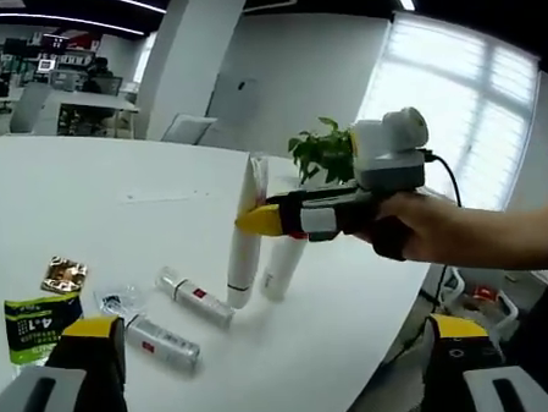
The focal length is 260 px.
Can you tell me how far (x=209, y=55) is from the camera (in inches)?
105.32

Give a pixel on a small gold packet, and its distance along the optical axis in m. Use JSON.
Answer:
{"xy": [65, 275], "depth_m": 0.268}

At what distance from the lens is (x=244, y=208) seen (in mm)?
257

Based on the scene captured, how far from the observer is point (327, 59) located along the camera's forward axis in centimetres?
267.0

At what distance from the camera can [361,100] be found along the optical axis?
2.491m

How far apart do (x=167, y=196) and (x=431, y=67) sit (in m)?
2.731

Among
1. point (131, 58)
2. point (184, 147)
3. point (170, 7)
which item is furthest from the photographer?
point (131, 58)

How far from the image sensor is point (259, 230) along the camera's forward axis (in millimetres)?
245

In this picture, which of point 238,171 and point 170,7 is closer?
point 238,171

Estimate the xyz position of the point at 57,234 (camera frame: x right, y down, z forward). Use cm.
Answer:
(-38.0, 5.0, 33.3)

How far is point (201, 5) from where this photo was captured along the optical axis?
2.219m

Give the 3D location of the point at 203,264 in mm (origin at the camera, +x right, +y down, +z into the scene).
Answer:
(-125, 103, 435)

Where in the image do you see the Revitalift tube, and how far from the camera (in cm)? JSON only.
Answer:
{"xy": [243, 236], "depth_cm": 26.7}

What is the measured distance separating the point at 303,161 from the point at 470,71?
2.248 meters

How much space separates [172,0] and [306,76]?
2.055 m

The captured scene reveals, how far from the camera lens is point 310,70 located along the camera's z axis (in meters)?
2.814

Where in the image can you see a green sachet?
(31,324)

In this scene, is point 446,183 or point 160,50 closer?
point 446,183

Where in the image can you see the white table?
(26, 197)

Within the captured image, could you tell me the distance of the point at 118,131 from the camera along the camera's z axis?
2.793 m

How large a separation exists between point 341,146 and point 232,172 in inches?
19.47
